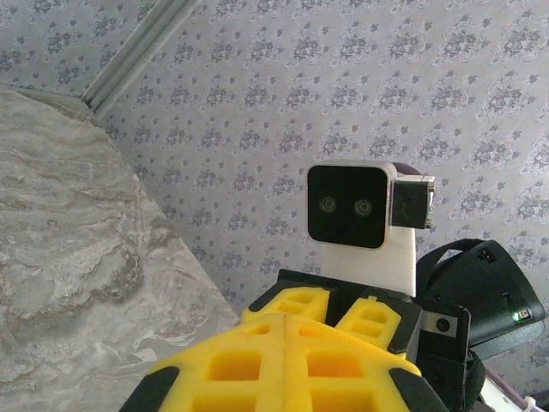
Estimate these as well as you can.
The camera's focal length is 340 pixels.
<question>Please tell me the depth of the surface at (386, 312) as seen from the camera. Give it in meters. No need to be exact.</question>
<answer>It's about 0.14 meters away.</answer>
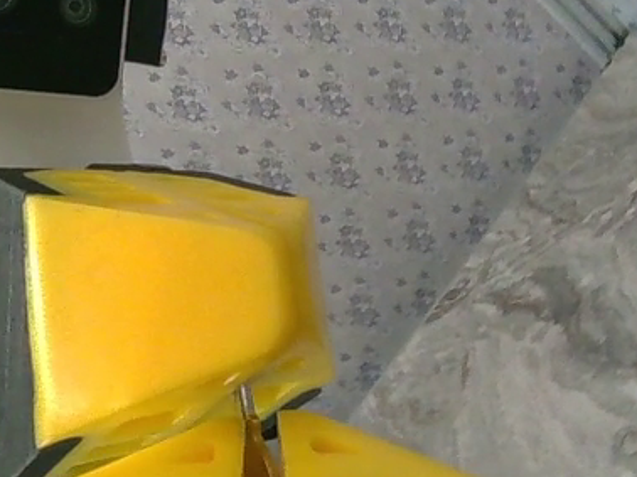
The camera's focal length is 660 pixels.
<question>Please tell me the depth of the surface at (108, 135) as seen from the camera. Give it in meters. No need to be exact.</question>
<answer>It's about 0.16 meters away.</answer>
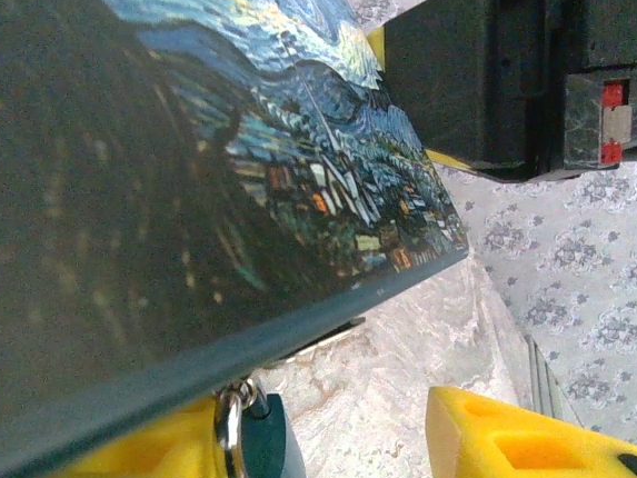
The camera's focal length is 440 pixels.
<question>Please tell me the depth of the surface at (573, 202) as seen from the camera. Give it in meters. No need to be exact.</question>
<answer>It's about 0.53 meters away.</answer>
